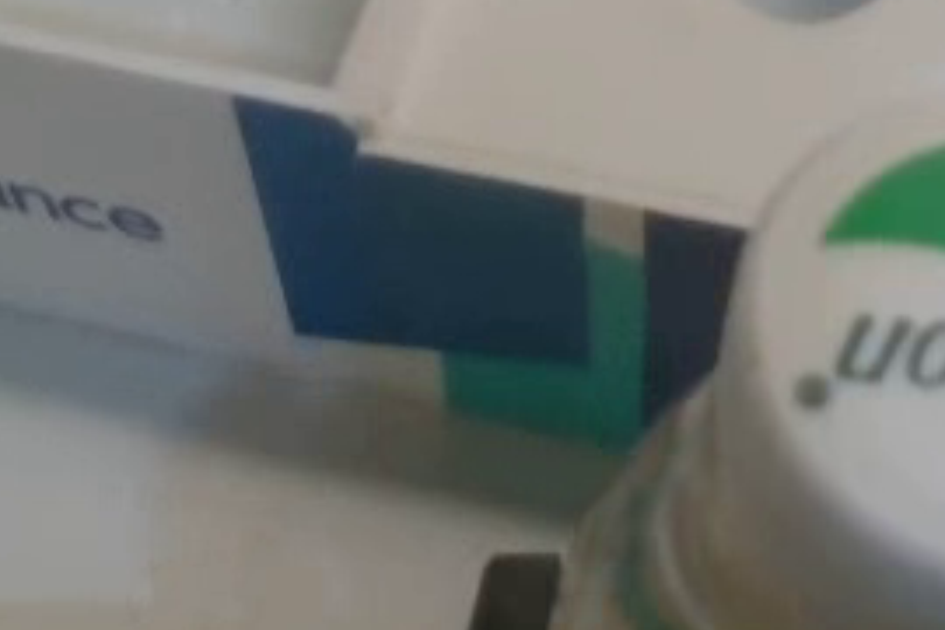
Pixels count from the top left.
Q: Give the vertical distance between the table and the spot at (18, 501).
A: It's 0.0 centimeters up.
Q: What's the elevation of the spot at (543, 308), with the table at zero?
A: It's 3.7 centimeters up.
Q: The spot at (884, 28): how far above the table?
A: It's 7.0 centimeters up.
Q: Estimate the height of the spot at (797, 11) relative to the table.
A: It's 6.7 centimeters up.
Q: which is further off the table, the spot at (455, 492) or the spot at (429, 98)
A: The spot at (429, 98) is higher.
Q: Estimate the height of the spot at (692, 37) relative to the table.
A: It's 7.0 centimeters up.
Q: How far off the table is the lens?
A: The camera is at 29.8 centimeters.
